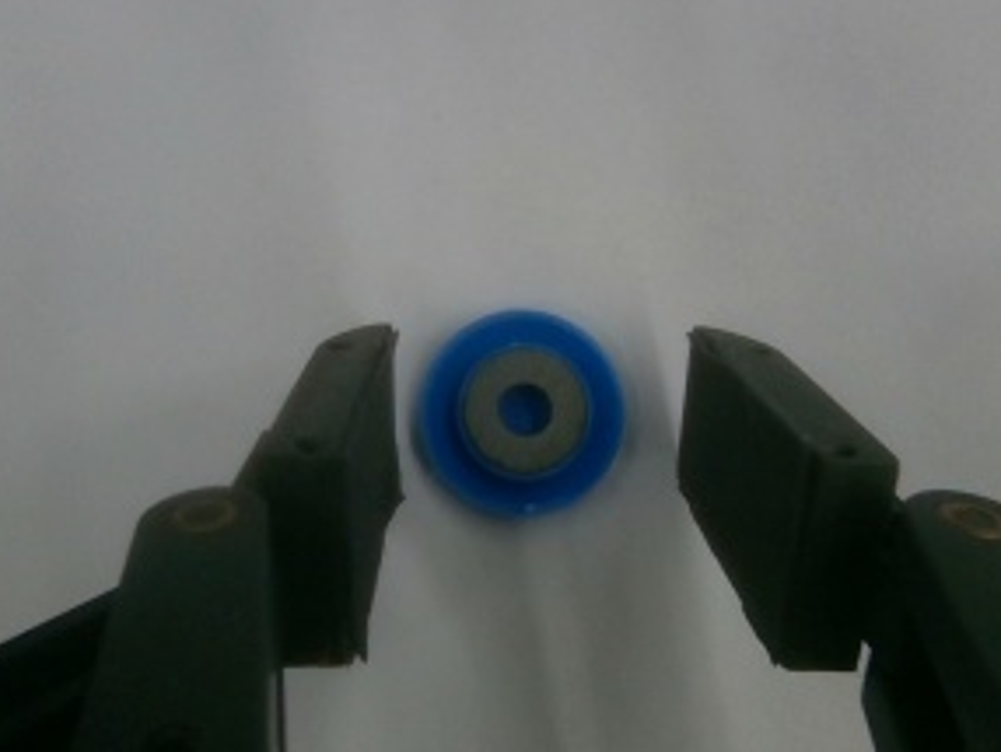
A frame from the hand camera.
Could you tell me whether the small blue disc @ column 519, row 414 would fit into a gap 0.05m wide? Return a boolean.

true

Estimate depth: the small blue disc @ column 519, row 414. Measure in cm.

11.2cm, roughly.

